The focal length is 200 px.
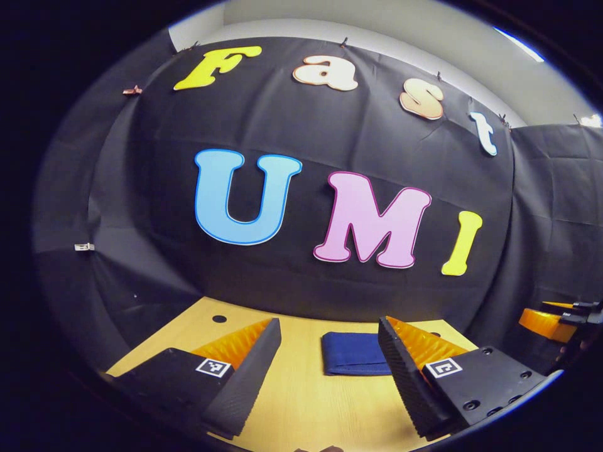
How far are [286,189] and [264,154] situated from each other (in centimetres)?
13.7

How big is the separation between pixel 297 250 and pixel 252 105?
54.0 cm

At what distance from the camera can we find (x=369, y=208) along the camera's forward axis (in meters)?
0.586

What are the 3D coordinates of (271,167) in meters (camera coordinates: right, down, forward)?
(-0.092, -0.192, 0.559)

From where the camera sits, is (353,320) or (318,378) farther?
(353,320)

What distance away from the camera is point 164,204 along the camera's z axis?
563mm

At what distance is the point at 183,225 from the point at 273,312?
1.598 feet

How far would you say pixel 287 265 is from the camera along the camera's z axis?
25.17 inches

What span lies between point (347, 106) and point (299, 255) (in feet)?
1.858

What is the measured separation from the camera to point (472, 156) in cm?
55.5

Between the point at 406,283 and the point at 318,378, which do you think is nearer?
the point at 318,378

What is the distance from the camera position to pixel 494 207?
576 millimetres

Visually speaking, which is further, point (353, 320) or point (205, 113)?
point (353, 320)

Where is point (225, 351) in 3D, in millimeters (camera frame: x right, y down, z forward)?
(-45, 76, 84)

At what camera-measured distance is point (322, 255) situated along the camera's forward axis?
61.9 cm

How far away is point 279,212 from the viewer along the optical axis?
58.8 cm

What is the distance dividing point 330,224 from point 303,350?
19.09 inches

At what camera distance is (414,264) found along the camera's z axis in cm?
62.2

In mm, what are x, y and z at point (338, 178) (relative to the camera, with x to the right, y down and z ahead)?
(108, -160, 572)

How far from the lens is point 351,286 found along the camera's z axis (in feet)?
2.143

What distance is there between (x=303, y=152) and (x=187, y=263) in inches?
22.89
